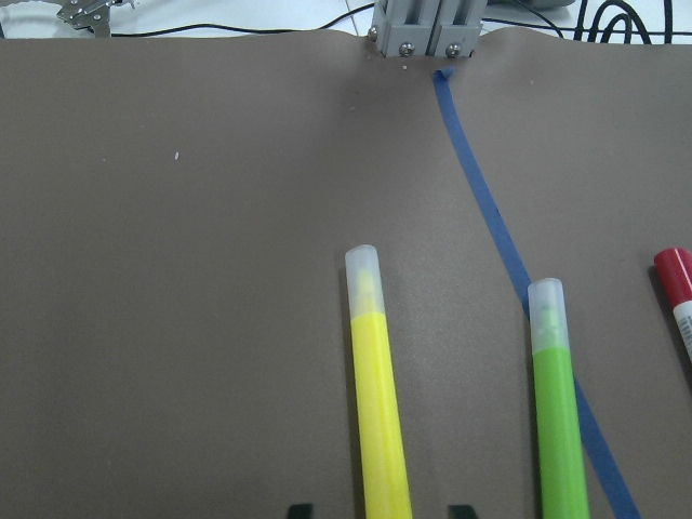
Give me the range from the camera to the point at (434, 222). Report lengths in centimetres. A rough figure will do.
Around 26 cm
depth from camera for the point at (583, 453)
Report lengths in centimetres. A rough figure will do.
Around 20 cm
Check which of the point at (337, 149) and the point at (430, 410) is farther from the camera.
The point at (337, 149)
